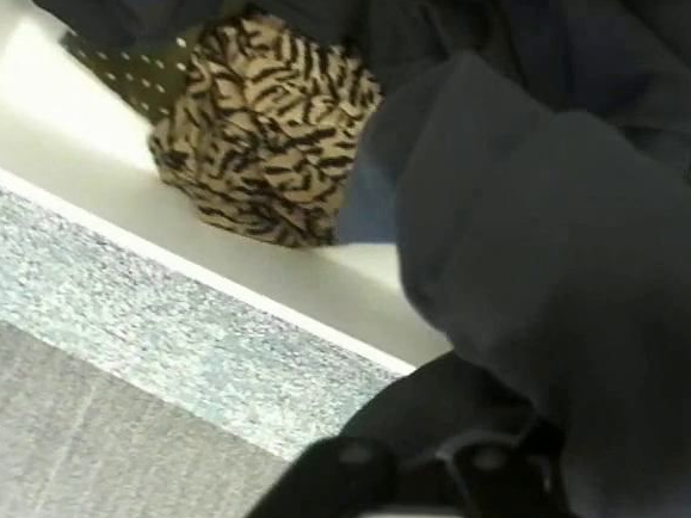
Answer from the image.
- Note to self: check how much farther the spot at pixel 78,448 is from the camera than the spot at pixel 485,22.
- approximately 103.4 centimeters
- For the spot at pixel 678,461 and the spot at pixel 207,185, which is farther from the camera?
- the spot at pixel 207,185
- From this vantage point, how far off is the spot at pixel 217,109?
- approximately 52.6 centimeters
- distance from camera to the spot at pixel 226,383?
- approximately 141.7 centimeters
